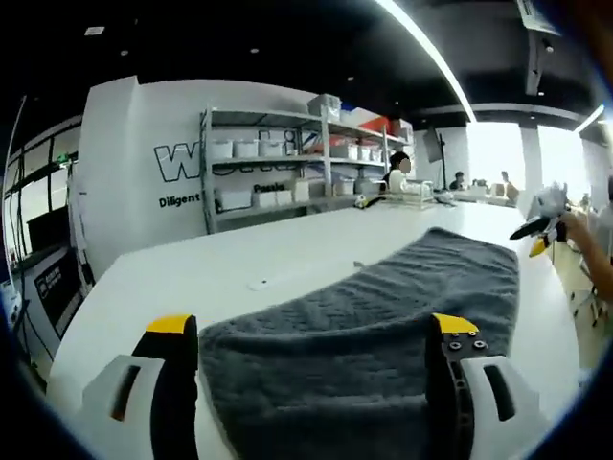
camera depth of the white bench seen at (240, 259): 0.54 metres.
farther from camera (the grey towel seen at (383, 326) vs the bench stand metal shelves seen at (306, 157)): The bench stand metal shelves.
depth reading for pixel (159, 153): 1.80 metres.
